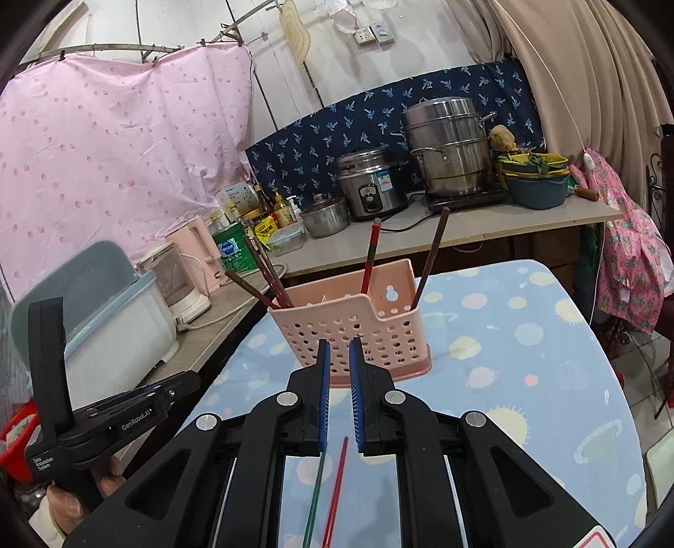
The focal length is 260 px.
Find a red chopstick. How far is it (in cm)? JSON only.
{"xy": [366, 286], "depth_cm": 28.3}
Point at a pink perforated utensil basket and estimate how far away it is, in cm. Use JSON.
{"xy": [331, 309], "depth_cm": 29.9}
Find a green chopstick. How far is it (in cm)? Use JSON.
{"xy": [319, 476], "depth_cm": 24.1}
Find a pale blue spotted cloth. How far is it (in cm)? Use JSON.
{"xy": [516, 353], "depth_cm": 28.6}
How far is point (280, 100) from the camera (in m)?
1.120
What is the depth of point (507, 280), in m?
0.425
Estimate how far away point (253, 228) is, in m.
1.089
